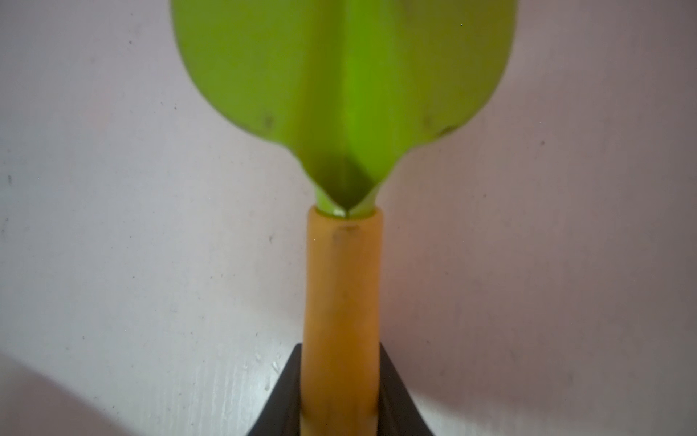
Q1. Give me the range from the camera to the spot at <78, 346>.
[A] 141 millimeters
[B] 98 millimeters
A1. [A]

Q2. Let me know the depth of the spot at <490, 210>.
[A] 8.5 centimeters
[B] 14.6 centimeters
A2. [A]

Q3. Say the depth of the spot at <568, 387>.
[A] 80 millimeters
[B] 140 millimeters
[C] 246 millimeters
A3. [A]

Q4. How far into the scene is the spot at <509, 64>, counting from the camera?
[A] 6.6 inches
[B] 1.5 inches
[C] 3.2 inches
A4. [C]

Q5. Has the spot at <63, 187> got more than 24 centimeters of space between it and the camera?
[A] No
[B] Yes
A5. [A]

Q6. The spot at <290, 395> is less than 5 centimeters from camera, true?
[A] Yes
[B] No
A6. [B]

